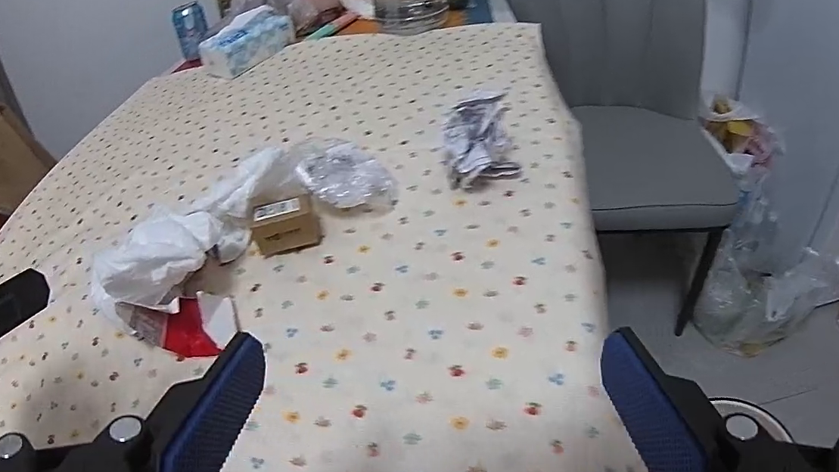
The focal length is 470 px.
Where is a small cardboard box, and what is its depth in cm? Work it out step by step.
Location: (281, 227)
Edges: (280, 201), (290, 250)
Size in the image = √((290 − 280)² + (250 − 201)²) = 50 px
Physical size ≈ 3.7 cm
Distance = focal length × physical size / size in the image = 470 × 3.7 / 50 = 34.8 cm
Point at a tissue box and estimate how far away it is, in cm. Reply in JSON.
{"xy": [256, 35], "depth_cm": 66.0}
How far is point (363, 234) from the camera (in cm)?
33.9
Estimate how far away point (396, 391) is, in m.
0.235
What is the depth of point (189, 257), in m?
0.265
